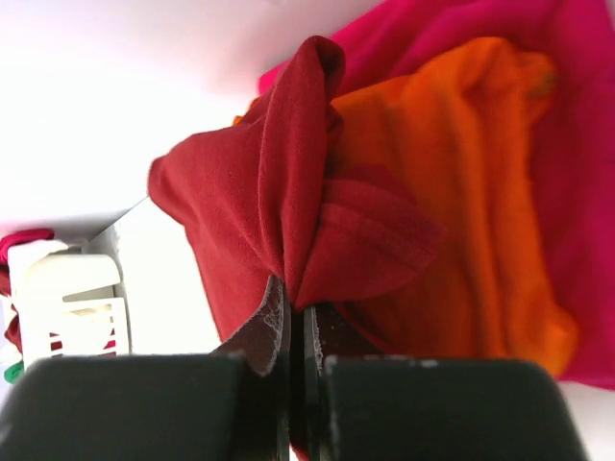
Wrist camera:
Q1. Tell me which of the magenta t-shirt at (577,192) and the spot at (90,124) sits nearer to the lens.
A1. That's the magenta t-shirt at (577,192).

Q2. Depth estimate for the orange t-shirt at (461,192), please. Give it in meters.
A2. Approximately 0.168 m.

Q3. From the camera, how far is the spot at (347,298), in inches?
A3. I'd say 4.6 in.

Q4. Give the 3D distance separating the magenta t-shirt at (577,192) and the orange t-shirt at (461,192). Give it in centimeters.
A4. Close to 4.4 cm.

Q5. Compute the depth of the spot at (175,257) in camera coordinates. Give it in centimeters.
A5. The camera is 51.8 cm from the spot at (175,257).

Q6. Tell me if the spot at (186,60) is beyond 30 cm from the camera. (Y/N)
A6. N

